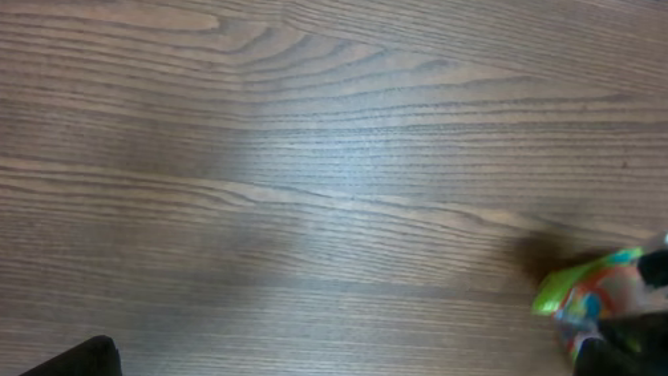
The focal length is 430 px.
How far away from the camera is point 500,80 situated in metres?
0.376

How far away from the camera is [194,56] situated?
1.083ft

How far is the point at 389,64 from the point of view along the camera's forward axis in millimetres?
358

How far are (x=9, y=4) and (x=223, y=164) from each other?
18.1cm

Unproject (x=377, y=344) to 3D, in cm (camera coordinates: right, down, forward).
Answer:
(3.7, 13.3, 35.9)

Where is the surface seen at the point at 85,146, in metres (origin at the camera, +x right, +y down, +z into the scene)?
(-0.181, -0.030, 0.317)

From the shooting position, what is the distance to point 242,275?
33.8 cm

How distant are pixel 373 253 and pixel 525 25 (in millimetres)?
238

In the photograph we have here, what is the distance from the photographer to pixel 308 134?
346 millimetres

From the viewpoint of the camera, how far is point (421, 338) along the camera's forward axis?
0.366m

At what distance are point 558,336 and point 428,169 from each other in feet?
0.660

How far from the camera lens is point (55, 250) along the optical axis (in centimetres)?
31.4

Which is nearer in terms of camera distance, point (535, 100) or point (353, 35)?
point (353, 35)

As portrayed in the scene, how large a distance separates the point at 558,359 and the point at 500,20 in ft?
1.025

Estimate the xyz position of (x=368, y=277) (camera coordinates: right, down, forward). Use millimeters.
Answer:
(29, 74, 357)

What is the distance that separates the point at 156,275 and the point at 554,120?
0.362 m

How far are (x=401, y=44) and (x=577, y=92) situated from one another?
0.170 metres

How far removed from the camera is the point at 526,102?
0.380 m

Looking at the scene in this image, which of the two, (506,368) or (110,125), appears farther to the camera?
(506,368)

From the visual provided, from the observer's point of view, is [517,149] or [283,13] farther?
[517,149]

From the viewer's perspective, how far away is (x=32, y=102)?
12.24 inches
